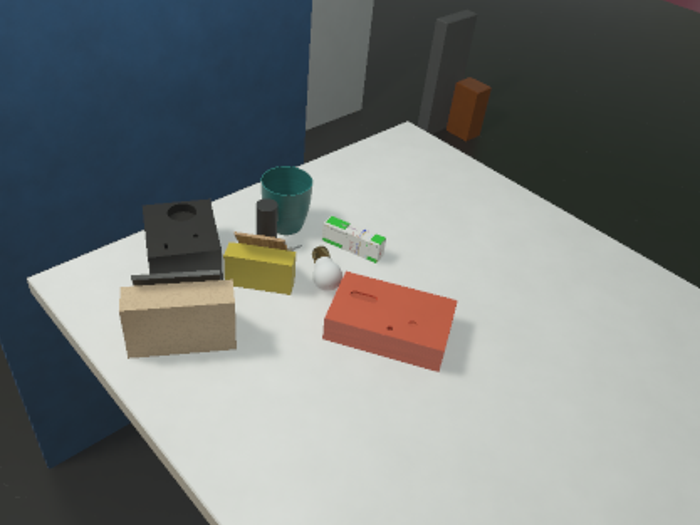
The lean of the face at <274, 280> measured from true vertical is 0°.
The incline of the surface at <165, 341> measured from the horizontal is 90°.
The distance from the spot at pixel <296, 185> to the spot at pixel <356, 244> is 141 mm.
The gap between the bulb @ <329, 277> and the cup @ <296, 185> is 65 mm.
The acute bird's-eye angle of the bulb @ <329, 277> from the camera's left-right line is 76°.
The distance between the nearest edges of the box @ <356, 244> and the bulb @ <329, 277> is 39 mm.
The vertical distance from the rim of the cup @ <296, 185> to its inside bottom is 80 mm.
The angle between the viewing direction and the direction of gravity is 49°.
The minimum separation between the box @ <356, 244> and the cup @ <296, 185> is 32 mm.
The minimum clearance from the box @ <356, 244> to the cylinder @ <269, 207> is 70 mm.
